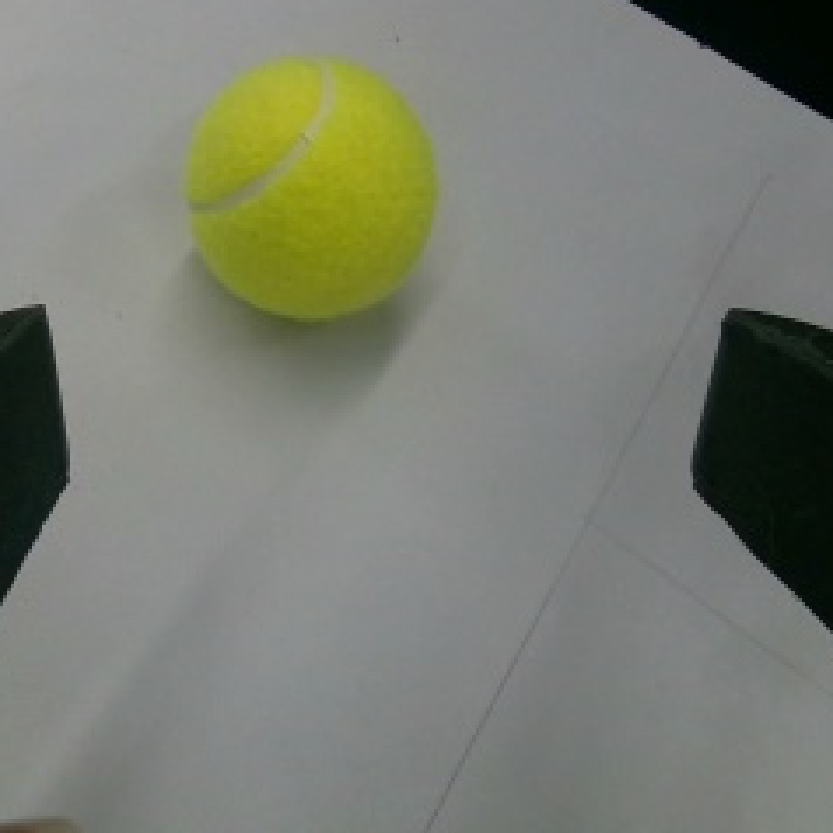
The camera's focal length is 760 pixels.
gripper opening for the ball located at <313, 162>: 0.06 metres
lens-to-ball located at <313, 162> distance: 0.17 metres
